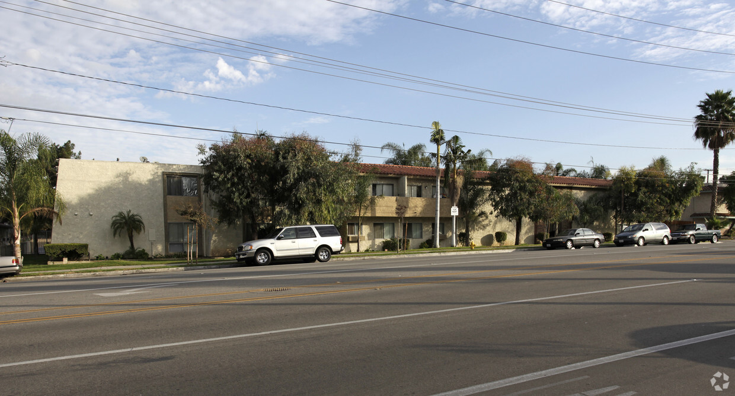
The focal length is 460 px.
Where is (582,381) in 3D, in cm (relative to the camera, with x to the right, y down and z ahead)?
(235, 200, 500)

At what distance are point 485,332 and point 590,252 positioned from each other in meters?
21.2

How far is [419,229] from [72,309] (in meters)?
28.9

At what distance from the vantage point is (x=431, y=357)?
19.3 ft

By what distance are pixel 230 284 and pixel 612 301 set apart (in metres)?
9.63

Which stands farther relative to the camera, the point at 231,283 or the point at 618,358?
the point at 231,283

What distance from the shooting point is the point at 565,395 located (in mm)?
4625

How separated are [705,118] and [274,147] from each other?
39.5m

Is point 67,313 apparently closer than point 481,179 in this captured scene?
Yes

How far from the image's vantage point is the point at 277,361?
575 centimetres

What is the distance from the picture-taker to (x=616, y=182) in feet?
136

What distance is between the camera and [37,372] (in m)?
5.55

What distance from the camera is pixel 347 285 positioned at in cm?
1214

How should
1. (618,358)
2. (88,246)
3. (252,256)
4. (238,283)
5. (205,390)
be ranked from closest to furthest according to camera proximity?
(205,390), (618,358), (238,283), (252,256), (88,246)

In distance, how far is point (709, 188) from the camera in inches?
2055

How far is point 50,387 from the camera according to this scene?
5.02 metres

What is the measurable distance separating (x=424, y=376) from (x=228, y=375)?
2.23 m

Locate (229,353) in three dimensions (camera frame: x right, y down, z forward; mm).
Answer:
(-1836, 2073, 6125)

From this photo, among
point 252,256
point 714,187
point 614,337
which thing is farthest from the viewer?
point 714,187

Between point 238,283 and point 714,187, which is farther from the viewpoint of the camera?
point 714,187

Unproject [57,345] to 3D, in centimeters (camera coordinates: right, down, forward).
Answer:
(-456, 217, 676)

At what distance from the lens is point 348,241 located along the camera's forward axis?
33594mm

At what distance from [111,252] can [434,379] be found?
93.1ft
